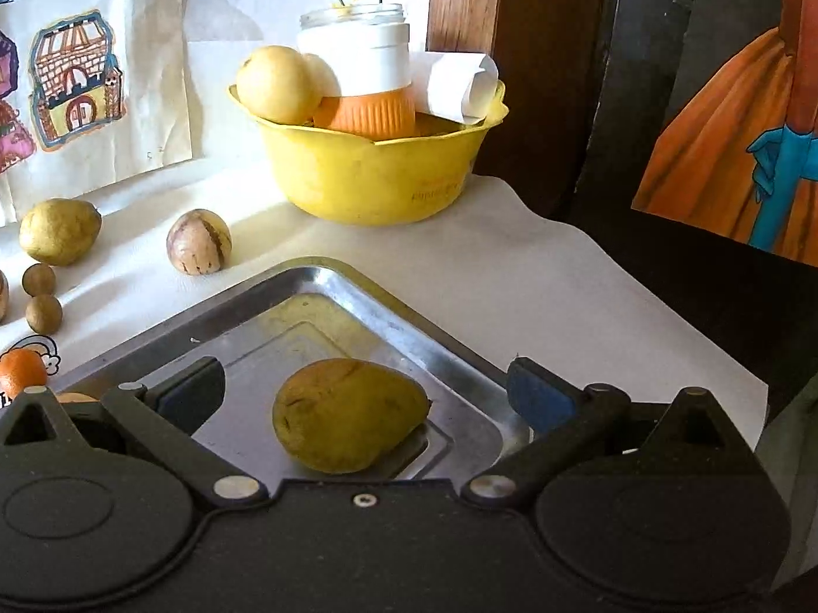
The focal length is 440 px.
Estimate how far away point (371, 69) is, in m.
0.282
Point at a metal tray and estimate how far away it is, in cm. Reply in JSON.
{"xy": [307, 311], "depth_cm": 27.5}
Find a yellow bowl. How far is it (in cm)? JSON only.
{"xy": [349, 179], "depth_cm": 28.7}
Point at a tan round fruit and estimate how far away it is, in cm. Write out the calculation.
Position in the image: (200, 237)
Endpoints: (199, 209), (199, 274)
Apparent size = 274 − 209 = 65 px
Actual size ≈ 4.5 cm
Depth = focal length × actual size / apparent size = 440 × 4.5 / 65 = 30.5 cm
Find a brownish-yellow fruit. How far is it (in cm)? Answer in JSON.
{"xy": [342, 414], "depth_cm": 16.5}
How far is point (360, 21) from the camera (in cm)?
26.9
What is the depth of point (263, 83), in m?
0.254
